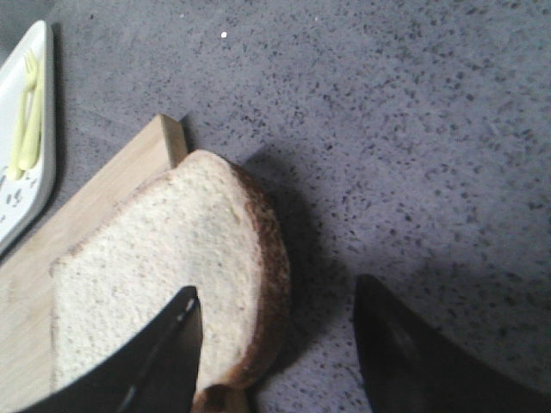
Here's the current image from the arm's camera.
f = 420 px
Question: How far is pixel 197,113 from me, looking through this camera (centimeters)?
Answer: 25.9 centimeters

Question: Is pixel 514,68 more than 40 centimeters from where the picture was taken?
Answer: no

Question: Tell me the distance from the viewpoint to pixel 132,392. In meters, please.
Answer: 0.067 meters

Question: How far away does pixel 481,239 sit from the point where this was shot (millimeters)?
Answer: 138 millimeters

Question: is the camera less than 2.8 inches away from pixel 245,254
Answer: no

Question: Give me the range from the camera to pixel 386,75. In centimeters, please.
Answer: 18.1 centimeters

